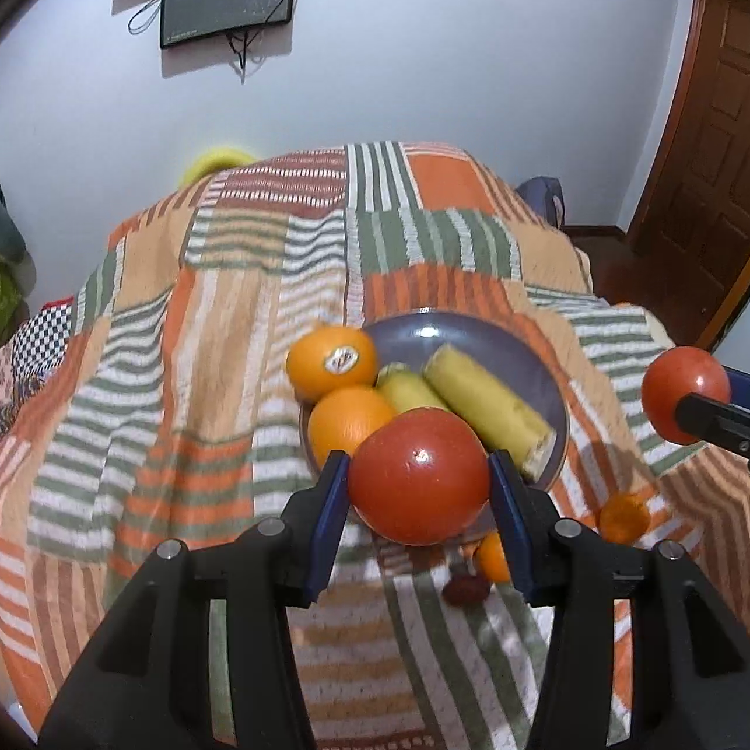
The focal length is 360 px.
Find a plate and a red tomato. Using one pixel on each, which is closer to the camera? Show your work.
Plate: at (409, 337), depth ≈ 29.7 cm
Red tomato: at (419, 477), depth ≈ 9.8 cm
Comparison: 9.8 < 29.7
Closer to the camera: red tomato
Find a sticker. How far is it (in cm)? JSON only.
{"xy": [340, 361], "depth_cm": 21.5}
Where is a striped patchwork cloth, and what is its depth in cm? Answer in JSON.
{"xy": [163, 427], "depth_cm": 22.6}
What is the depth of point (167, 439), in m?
0.211
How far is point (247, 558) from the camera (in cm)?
6.3
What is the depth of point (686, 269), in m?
1.529
